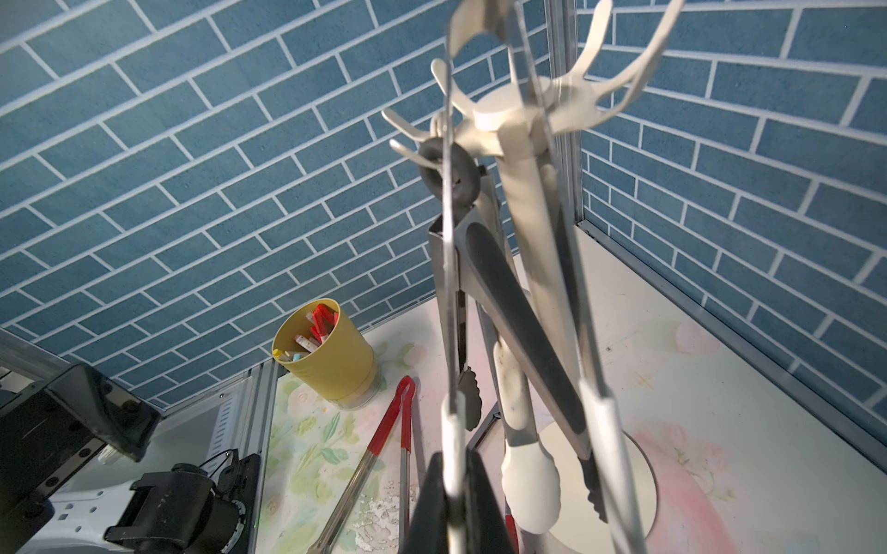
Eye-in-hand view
Camera distance of the yellow cup? (Unit: inches)

It's 19.0 in away.

